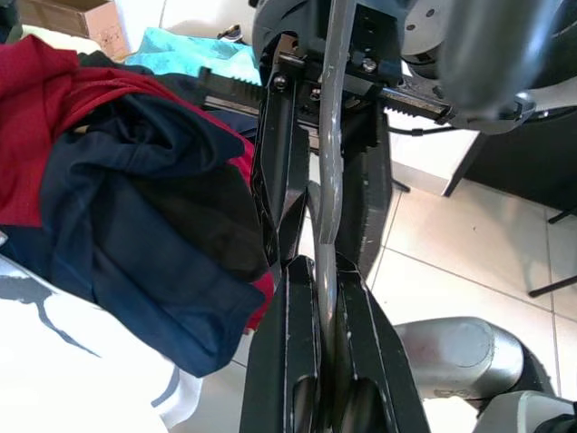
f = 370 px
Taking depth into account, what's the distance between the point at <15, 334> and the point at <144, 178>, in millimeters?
They're about 135 mm apart.
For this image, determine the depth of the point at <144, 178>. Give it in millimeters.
265 mm or so.
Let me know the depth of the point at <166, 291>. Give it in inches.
It's roughly 11.1 in from the lens.
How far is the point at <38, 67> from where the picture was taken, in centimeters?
The point at <38, 67> sits about 23.6 cm away.
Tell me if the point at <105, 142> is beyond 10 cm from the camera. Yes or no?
Yes
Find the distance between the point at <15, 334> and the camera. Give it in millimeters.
Its depth is about 251 mm.
